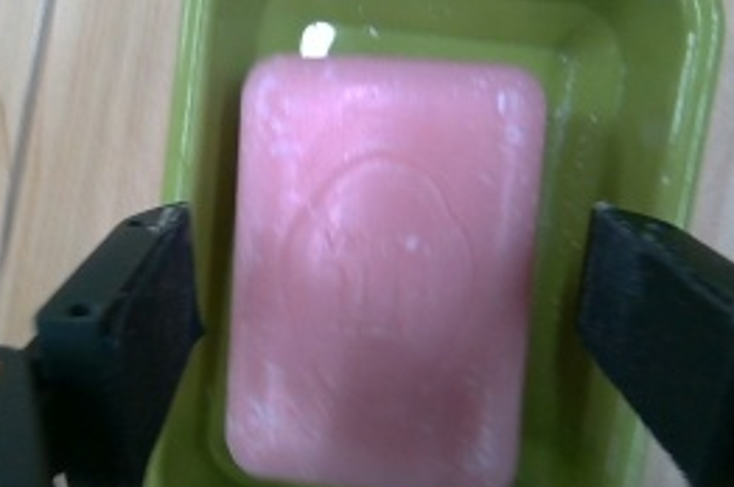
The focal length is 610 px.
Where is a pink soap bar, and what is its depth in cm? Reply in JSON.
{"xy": [390, 160], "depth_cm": 10.1}
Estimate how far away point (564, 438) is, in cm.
12.3
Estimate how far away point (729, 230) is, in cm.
13.4
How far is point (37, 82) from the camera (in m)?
0.154
